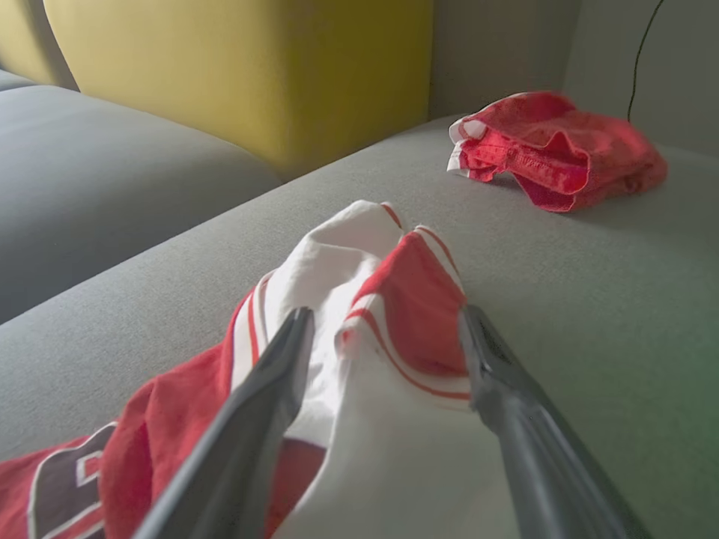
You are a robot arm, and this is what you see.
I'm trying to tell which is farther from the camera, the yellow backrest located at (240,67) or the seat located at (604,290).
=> The yellow backrest.
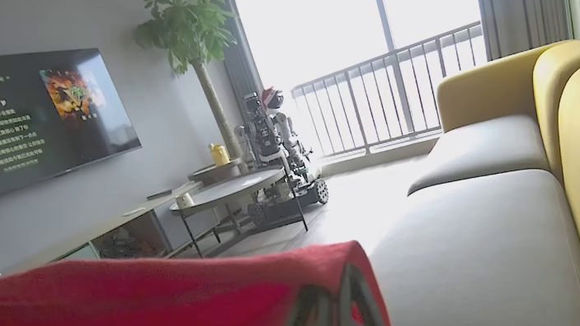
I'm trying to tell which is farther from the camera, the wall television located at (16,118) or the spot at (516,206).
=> The wall television located at (16,118).
